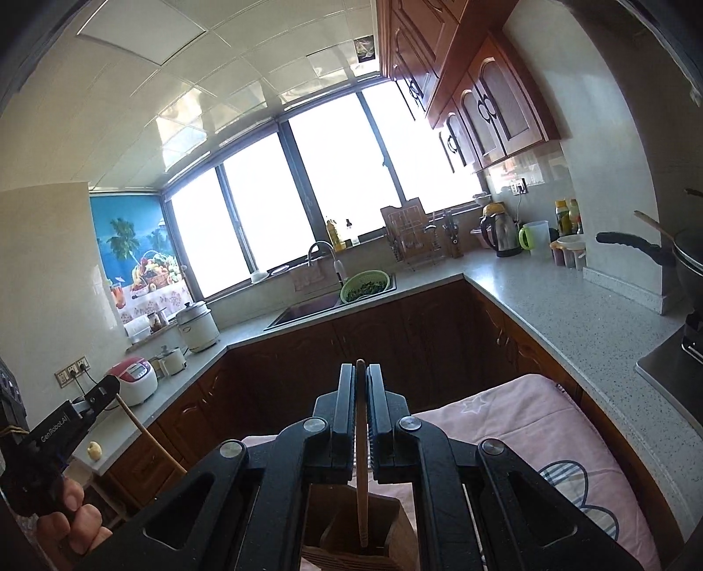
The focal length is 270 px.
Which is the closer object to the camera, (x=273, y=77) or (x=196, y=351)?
(x=273, y=77)

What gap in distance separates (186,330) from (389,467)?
69.55 inches

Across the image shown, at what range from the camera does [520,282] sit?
2.638ft

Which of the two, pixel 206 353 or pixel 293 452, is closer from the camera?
pixel 293 452

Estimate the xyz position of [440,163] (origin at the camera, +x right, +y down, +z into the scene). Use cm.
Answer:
(58.6, -95.9, 164.4)

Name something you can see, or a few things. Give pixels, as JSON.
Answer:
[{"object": "utensil holder", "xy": [356, 540]}]

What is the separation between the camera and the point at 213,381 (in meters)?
1.250

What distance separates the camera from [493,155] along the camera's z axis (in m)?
0.886

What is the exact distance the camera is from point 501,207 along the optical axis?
1277 mm

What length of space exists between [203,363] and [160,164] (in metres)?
1.571

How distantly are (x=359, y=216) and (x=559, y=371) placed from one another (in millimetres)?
1583

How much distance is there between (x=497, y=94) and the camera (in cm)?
62.8

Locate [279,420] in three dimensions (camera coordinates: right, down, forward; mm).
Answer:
(-482, 747, 1533)

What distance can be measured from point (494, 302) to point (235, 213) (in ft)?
6.169

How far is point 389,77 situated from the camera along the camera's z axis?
135.3 cm

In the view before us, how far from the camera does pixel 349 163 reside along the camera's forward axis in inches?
67.09

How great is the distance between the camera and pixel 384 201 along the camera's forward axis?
174.5 centimetres

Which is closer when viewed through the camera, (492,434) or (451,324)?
(492,434)
